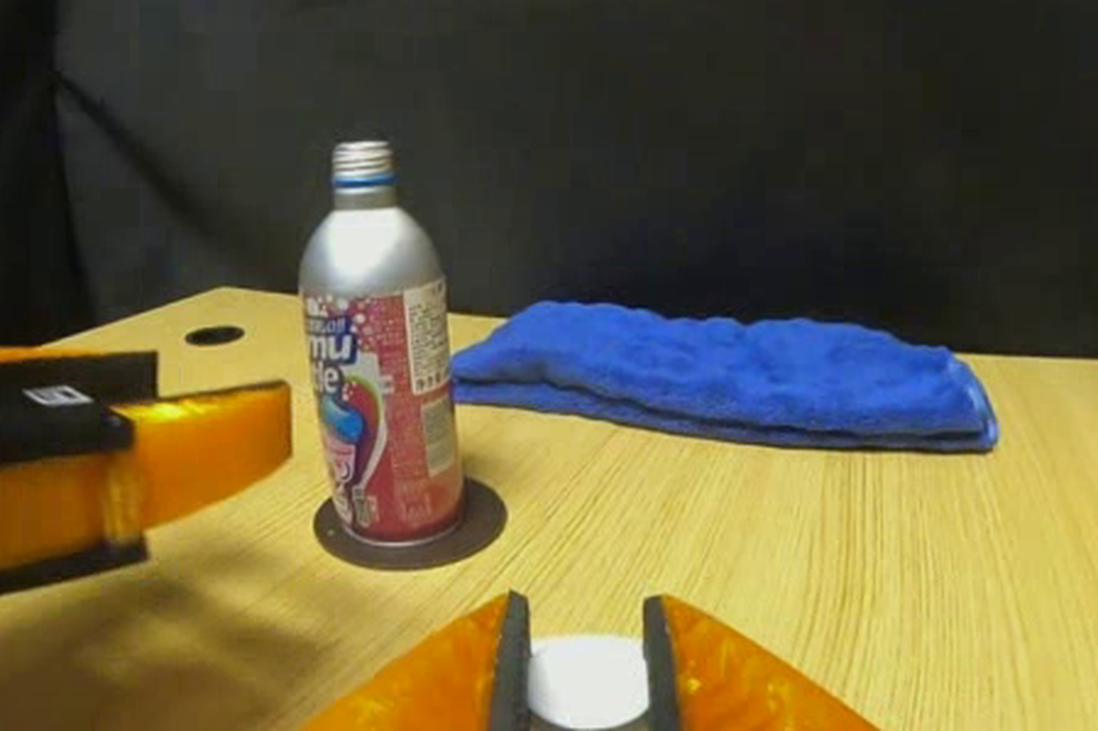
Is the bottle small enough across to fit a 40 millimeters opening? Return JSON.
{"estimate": false}
